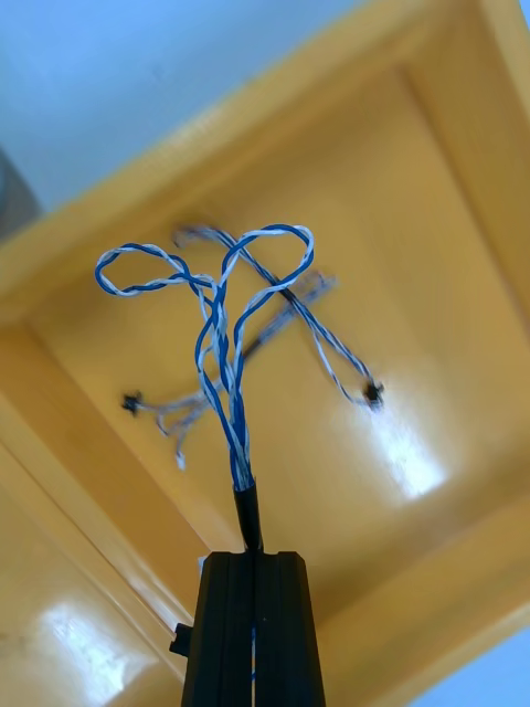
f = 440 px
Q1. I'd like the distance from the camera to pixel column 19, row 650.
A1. About 11.7 in

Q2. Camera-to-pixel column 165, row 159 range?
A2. About 7.5 in

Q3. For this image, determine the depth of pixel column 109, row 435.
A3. About 10.6 in

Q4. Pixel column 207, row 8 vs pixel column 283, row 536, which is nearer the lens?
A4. Pixel column 207, row 8

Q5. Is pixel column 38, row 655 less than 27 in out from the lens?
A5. Yes

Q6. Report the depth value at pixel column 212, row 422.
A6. About 11.2 in

